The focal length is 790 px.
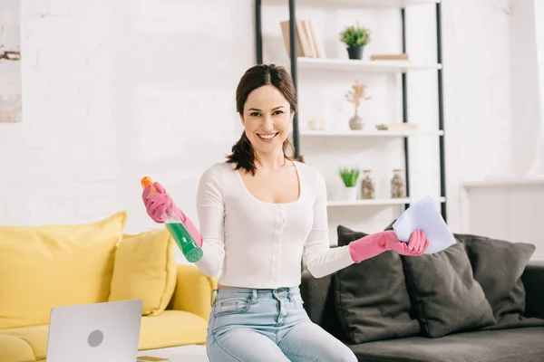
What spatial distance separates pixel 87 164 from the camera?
3770mm

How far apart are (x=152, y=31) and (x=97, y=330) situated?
7.26 ft

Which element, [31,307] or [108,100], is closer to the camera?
[31,307]

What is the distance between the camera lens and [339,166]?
14.5 feet

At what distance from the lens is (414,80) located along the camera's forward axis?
4676mm

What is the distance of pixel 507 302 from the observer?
308 centimetres

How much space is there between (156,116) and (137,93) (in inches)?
5.8

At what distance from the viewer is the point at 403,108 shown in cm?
462

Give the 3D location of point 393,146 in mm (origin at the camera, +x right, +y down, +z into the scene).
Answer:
(715, -205, 4609)

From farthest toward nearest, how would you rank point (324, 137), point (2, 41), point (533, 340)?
point (324, 137)
point (2, 41)
point (533, 340)

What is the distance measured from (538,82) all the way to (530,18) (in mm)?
398

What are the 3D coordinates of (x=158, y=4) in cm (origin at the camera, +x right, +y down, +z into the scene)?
(-57, -90, 397)

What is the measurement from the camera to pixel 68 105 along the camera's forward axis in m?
3.74

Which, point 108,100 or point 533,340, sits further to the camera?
point 108,100

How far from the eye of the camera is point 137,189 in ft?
12.7

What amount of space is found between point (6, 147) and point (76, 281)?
0.87 meters

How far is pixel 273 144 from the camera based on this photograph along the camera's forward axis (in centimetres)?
205

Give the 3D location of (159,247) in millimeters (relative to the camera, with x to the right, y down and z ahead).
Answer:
(-452, 267, 3145)

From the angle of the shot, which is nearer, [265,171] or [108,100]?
[265,171]

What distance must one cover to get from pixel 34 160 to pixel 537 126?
2.95 meters

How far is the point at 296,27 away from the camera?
13.3ft

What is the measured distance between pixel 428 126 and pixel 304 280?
216 cm

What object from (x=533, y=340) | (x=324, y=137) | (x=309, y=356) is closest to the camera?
(x=309, y=356)
